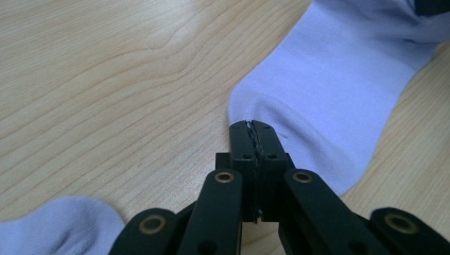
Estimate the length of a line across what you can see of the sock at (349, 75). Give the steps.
Actual size ≈ 8.0 cm
Edges: (287, 36), (394, 104)
Size in pixels = √((394 - 287)² + (104 - 36)²) = 127 px
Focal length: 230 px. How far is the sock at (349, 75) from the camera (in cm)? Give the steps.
Depth = focal length × actual size / size in pixels = 230 × 8.0 / 127 = 14.5 cm
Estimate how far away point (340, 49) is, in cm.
15.3
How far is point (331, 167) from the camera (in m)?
0.100
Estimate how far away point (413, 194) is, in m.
0.118
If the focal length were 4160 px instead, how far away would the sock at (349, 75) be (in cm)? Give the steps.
Depth = focal length × actual size / size in pixels = 4160 × 8.0 / 127 = 262.0 cm
